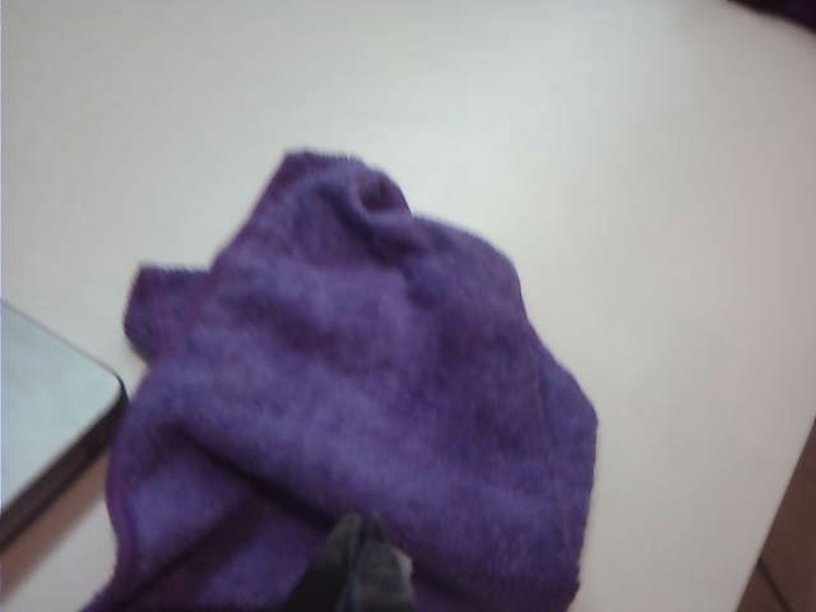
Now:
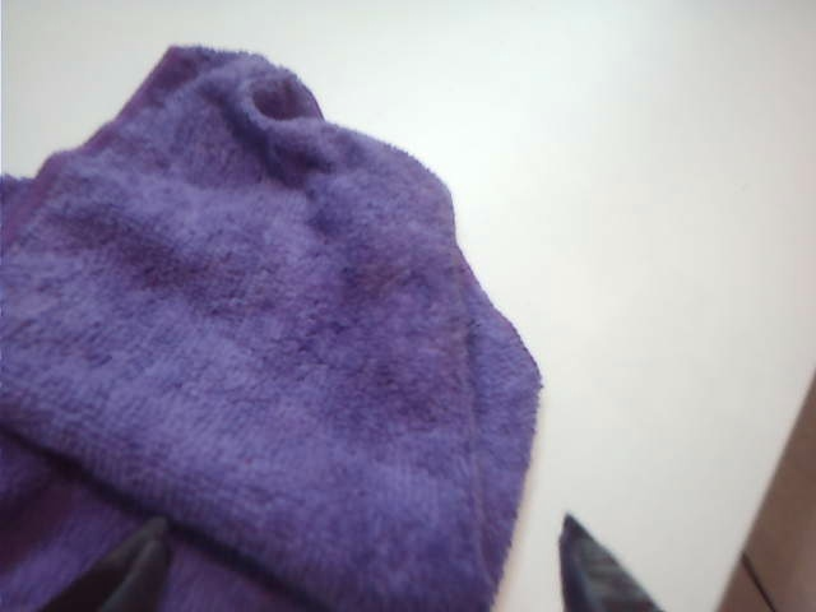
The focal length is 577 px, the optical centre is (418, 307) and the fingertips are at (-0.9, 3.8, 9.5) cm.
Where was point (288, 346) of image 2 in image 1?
[404, 395]
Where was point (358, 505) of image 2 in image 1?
[480, 514]
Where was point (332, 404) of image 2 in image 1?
[444, 440]
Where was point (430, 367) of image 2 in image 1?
[517, 412]
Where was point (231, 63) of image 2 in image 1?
[336, 166]
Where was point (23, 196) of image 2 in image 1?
[197, 285]
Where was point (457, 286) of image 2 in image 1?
[530, 347]
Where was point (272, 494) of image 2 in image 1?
[423, 507]
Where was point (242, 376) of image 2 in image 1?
[377, 419]
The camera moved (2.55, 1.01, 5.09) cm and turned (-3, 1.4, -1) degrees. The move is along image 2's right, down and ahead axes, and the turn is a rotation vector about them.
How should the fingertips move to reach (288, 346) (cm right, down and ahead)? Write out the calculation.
In image 1: (404, 395)
Lens distortion: small
Corrected for the turn = (404, 395) rotated by (3, -1.4, 1) degrees = (389, 364)
Shift in x = 389 - 288 = 101 px
Pixels from centre = 389 - 418 = -29 px
Depth = (focal length * move right - pixels from centre * move ahead) / shift = (577 * 2.55 - (-29) * 5.09) / 101 = (1471.35 - (-147.61)) / 101 = 1618.96 / 101 = 16.0 cm
Right of the camera = (x - centre x) * depth / focal length = (288 - 418) * 16.0 / 577 = -3.6 cm
Down from the camera = (y - centre y) * depth / focal length = (346 - 307) * 16.0 / 577 = 1.1 cm
From the fingertips = (right, down, depth) - fingertips = (-3.6, 1.1, 16.0) - (-0.9, 3.8, 9.5) = (-2.7, -2.7, 6.5) cm
Between the fingers? no
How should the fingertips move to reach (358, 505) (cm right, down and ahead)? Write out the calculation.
In image 1: (480, 514)
Lens distortion: small
Corrected for the turn = (480, 514) rotated by (3, -1.4, 1) degrees = (462, 481)
Shift in x = 462 - 358 = 104 px
Pixels from centre = 462 - 418 = 44 px
Depth = (focal length * move right - pixels from centre * move ahead) / shift = (577 * 2.55 - 44 * 5.09) / 104 = (1471.35 - 223.96) / 104 = 1247.39 / 104 = 12.0 cm
Right of the camera = (x - centre x) * depth / focal length = (358 - 418) * 12.0 / 577 = -1.2 cm
Down from the camera = (y - centre y) * depth / focal length = (505 - 307) * 12.0 / 577 = 4.1 cm
From the fingertips = (right, down, depth) - fingertips = (-1.2, 4.1, 12.0) - (-0.9, 3.8, 9.5) = (-0.3, 0.3, 2.5) cm
Between the fingers? no
